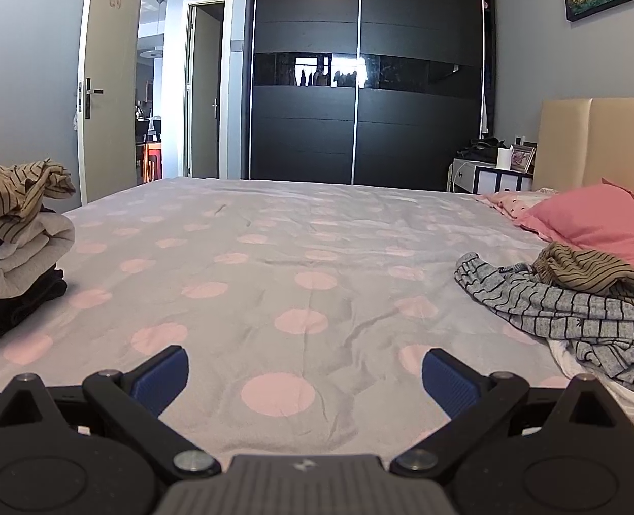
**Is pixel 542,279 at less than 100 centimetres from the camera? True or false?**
true

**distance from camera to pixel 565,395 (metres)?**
It's roughly 0.070 metres from the lens.

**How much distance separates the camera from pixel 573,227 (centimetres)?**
Its depth is about 89.7 centimetres.

